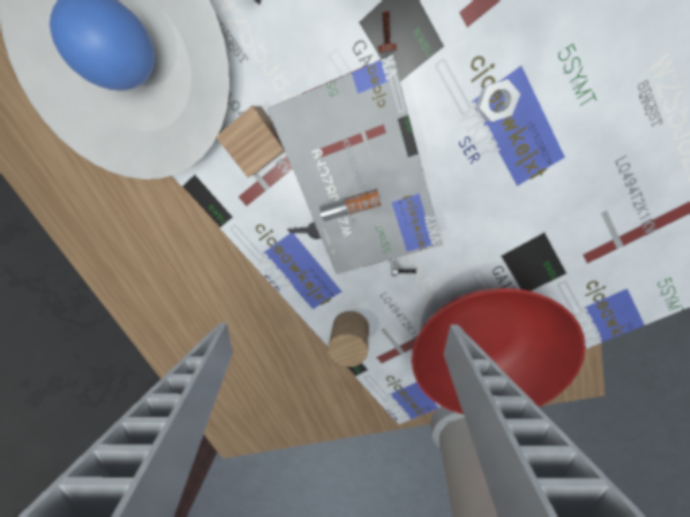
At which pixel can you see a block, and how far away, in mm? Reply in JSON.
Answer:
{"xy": [251, 140], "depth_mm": 263}

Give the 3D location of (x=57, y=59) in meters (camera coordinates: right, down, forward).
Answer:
(-0.242, -0.167, 0.266)

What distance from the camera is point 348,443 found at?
184.6cm

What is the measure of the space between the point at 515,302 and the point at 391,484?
7.026ft

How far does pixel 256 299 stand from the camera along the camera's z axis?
0.359 meters

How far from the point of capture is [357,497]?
6.755ft

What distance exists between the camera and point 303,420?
436 mm

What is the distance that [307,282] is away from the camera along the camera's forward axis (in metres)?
0.343

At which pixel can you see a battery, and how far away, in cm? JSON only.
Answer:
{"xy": [351, 205], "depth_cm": 25.5}

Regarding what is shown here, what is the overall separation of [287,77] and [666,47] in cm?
28.4

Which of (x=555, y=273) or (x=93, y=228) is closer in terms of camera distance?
(x=555, y=273)

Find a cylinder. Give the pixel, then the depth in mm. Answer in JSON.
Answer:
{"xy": [349, 338], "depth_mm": 316}

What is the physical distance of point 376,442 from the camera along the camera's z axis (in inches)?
71.56

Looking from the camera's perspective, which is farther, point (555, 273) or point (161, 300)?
point (161, 300)

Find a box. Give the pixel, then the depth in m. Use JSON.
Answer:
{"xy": [356, 158], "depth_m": 0.253}

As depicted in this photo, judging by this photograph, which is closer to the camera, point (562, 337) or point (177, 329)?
point (562, 337)

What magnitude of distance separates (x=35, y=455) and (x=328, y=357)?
1.327 feet

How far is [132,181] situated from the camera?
0.314 meters

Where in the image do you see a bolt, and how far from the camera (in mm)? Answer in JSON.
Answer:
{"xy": [402, 271], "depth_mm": 318}

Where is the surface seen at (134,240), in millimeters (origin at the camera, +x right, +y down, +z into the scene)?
(-228, -20, 342)

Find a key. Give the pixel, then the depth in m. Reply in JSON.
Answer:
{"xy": [306, 230], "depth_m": 0.315}

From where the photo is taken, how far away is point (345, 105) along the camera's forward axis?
0.238 meters

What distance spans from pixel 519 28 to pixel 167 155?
0.304m
